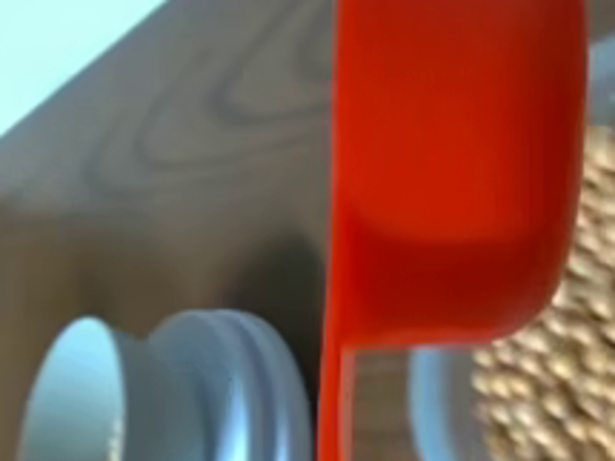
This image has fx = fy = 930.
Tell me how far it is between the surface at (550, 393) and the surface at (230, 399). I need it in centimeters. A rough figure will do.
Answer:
approximately 19 centimeters
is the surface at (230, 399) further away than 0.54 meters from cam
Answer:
nope
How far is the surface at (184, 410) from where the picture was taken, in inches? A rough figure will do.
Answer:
approximately 15 inches
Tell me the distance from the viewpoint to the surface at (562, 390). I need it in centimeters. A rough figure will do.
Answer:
approximately 22 centimeters
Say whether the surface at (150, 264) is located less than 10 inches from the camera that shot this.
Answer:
nope
